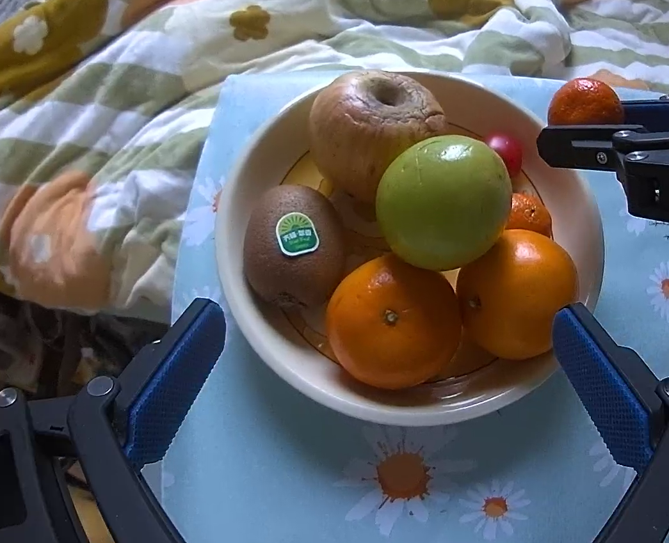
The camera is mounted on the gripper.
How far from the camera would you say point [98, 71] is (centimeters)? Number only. 48.6
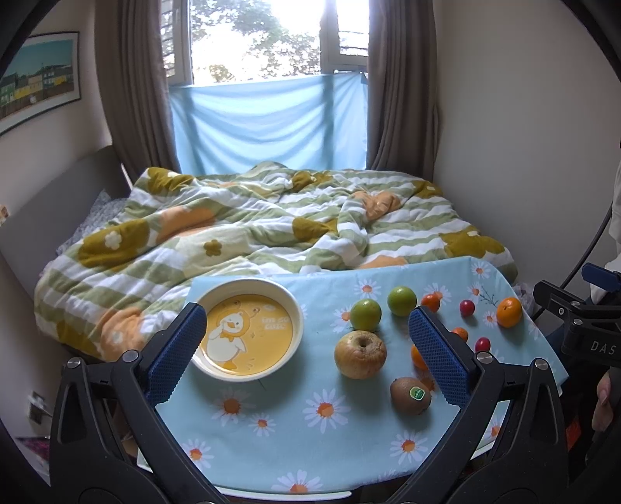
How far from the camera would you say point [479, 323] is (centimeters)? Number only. 34.5
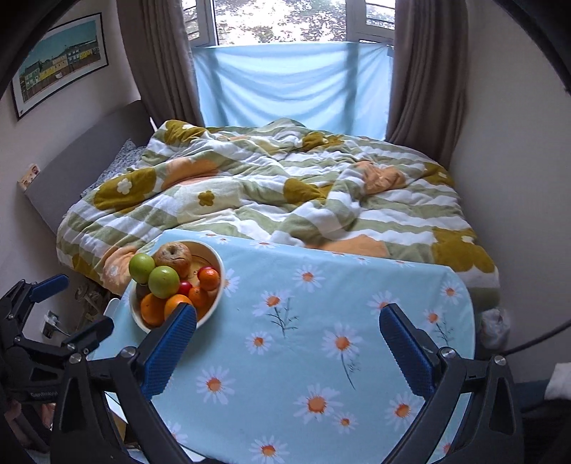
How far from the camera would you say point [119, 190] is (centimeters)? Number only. 75.5
